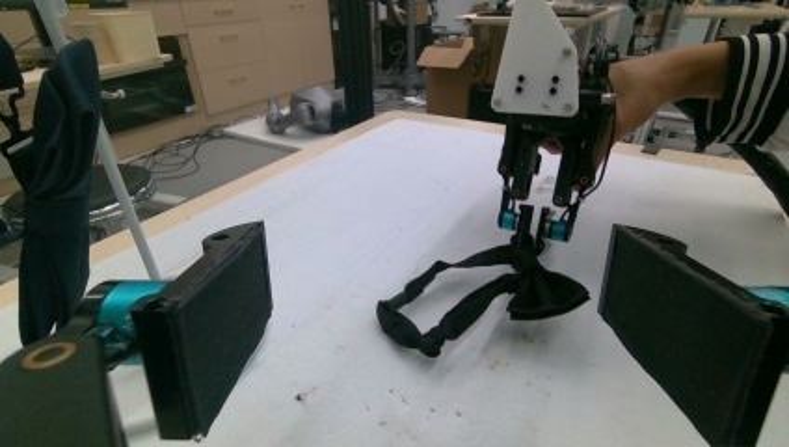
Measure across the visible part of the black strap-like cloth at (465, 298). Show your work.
True size ≈ 12.3 cm
Opposite edges: (381, 328), (548, 270)
Size in pixels = √((548 - 381)² + (328 - 270)²) = 177 px
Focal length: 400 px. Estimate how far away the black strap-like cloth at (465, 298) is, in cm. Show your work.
Distance = focal length × true size / size in pixels = 400 × 12.3 / 177 = 27.8 cm
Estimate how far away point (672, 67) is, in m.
0.313
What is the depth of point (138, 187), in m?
1.011
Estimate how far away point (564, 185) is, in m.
0.291
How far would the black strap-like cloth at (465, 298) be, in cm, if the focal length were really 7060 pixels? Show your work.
Distance = focal length × true size / size in pixels = 7060 × 12.3 / 177 = 490.6 cm
